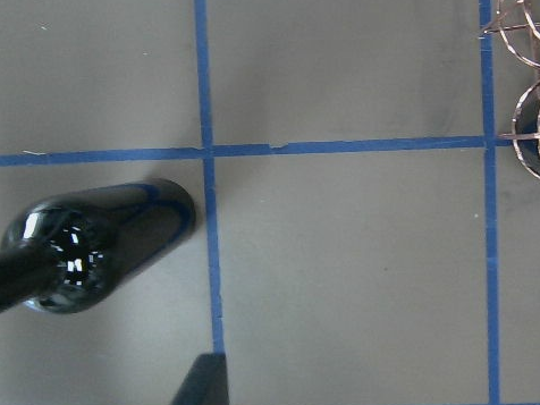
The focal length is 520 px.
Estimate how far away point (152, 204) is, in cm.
39.1
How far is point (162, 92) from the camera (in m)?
0.46
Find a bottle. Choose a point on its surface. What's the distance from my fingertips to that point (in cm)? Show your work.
Where the fingertips would meet: at (384, 360), depth: about 16.0 cm
Bottle: at (68, 251), depth: about 29.6 cm
Ahead = object depth - fingertip depth = 29.6 - 16.0 = 13.6 cm
Right of the fingertips: about -17.0 cm
Down from the fingertips: about -1.0 cm
Straight-line distance = sqrt(ahead^2 + right^2 + down^2) = sqrt(13.6^2 + (-17.0)^2 + (-1.0)^2) = 21.8 cm
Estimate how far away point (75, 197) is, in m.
0.33
